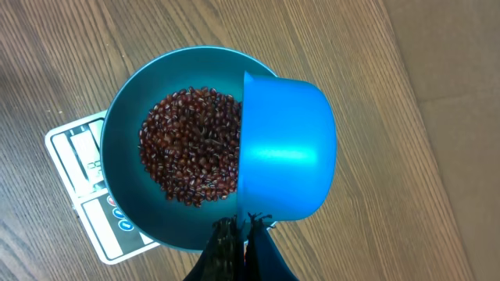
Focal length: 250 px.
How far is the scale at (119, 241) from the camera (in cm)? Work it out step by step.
Real span ≈ 15.1 cm
Edges: (73, 122), (127, 258)
Span in pixels = √((127 - 73)² + (258 - 122)²) = 146 px
Distance = focal length × real span / span in pixels = 250 × 15.1 / 146 = 25.9 cm
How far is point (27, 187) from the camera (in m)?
0.256
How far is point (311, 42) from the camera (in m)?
0.346
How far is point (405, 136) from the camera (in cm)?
39.2
